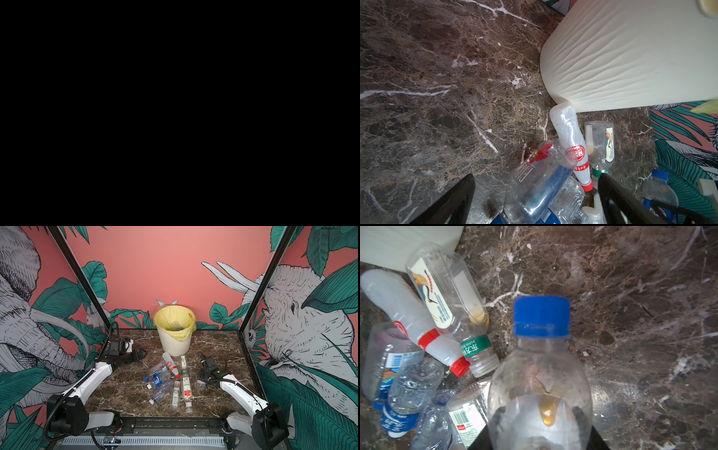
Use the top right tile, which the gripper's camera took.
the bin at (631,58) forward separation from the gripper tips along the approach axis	10.3 cm
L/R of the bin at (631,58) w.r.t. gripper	right
